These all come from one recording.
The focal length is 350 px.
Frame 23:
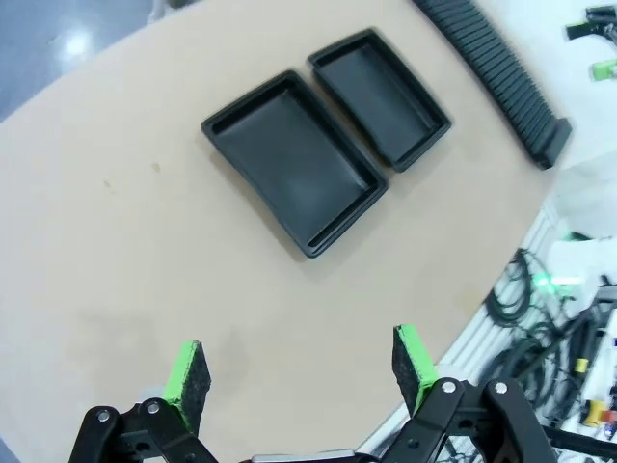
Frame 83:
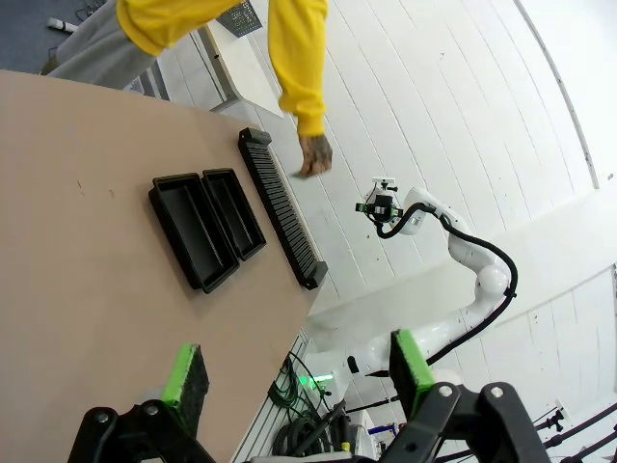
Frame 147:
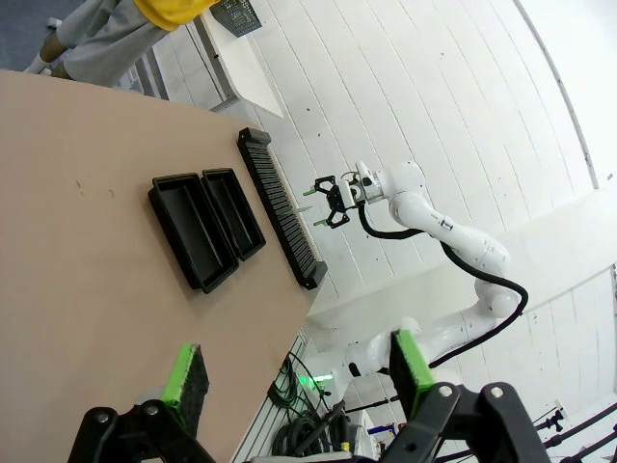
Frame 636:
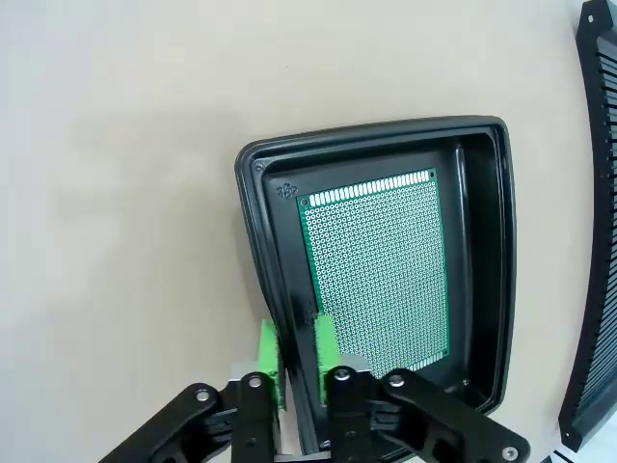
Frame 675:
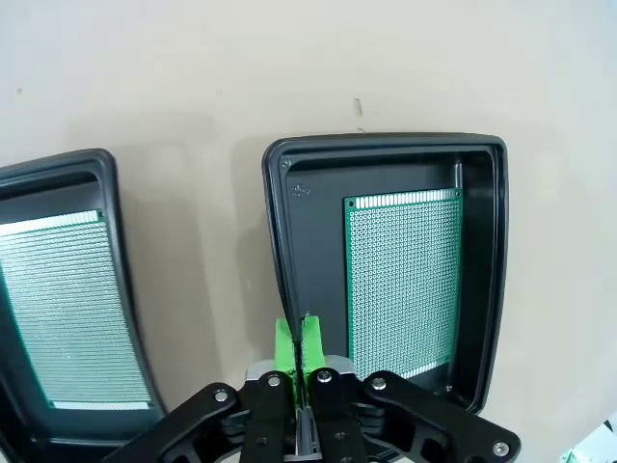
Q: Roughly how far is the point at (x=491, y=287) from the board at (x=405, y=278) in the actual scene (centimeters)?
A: 5.1 cm
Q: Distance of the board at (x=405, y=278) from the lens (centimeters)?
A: 18.4 cm
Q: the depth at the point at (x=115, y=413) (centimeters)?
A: 17.0 cm
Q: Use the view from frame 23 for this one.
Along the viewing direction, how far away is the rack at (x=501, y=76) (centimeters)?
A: 54.2 cm
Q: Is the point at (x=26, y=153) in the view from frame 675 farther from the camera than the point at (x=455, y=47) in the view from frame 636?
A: no
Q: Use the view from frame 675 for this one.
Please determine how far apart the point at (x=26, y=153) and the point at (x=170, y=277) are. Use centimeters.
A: 10.6 cm
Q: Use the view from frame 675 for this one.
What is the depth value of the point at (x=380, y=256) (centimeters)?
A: 17.8 cm
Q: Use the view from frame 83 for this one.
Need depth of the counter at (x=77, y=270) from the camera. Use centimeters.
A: 32.4 cm
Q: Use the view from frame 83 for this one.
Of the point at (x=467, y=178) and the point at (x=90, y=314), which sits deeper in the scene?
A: the point at (x=467, y=178)
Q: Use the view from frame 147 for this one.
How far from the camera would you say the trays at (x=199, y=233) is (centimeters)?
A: 58.7 cm
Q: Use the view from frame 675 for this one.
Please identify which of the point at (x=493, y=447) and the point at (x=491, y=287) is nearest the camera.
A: the point at (x=493, y=447)
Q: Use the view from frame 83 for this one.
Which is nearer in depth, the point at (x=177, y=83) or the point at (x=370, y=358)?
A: the point at (x=370, y=358)
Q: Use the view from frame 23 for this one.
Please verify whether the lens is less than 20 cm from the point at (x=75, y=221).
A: no
